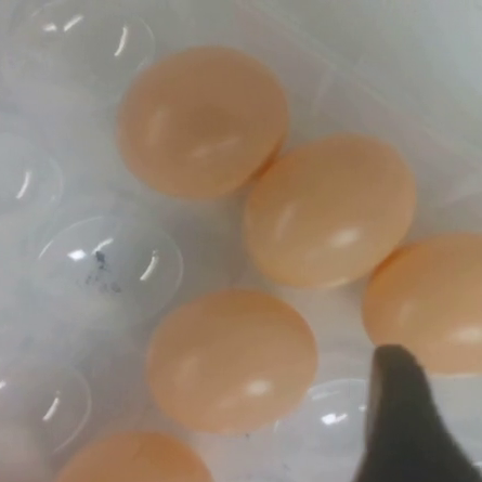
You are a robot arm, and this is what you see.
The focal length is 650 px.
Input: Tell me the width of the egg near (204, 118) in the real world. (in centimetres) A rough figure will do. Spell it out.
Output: five centimetres
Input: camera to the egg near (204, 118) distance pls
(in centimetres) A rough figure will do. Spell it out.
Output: nineteen centimetres
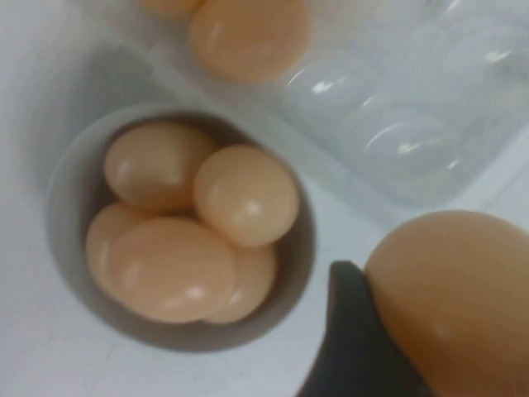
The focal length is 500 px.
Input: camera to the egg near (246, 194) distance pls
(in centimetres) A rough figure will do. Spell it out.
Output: twenty centimetres
